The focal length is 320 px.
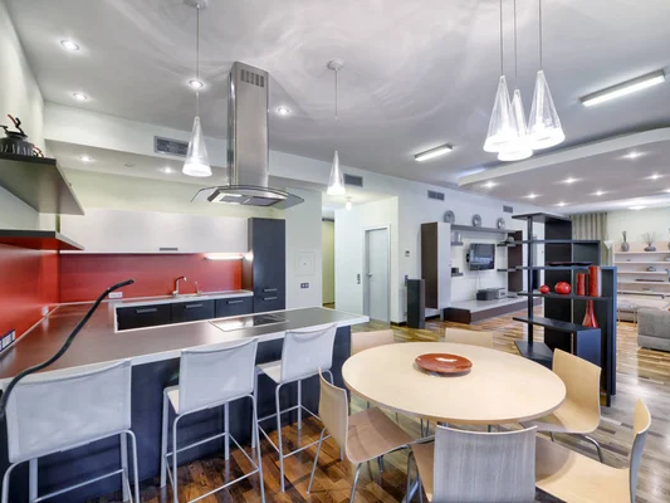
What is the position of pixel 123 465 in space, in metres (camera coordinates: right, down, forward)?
(-1.14, 1.16, 1.74)

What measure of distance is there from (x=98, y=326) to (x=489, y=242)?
8559 mm

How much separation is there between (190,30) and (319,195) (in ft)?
11.4

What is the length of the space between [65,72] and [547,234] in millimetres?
5548

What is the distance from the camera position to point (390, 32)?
2.26 meters

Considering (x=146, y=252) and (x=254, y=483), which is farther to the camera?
(x=146, y=252)

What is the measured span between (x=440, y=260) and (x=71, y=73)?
6037 millimetres

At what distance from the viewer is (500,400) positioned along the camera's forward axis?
1.55 m

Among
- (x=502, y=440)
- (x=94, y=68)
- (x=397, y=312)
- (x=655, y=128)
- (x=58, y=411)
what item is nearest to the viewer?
(x=502, y=440)

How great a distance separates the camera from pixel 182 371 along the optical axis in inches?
69.8

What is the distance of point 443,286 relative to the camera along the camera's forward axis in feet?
21.6

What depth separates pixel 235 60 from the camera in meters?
2.61

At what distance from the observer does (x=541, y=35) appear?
7.47 ft

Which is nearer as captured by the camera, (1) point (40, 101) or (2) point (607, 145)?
(1) point (40, 101)

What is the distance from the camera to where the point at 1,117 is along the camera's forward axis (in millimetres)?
2039

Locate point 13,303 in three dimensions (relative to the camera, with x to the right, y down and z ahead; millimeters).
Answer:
(-2167, 351, 2176)

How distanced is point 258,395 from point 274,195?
64.9 inches

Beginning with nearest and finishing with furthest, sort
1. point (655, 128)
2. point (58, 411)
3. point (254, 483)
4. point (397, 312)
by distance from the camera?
point (58, 411), point (254, 483), point (655, 128), point (397, 312)

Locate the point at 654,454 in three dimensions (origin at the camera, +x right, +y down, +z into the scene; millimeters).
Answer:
(2359, 1498, 2316)

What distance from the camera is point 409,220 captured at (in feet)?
21.6

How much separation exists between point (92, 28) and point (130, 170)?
7.40 feet

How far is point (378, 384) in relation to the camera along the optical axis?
174 cm

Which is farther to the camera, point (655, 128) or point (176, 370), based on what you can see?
point (655, 128)
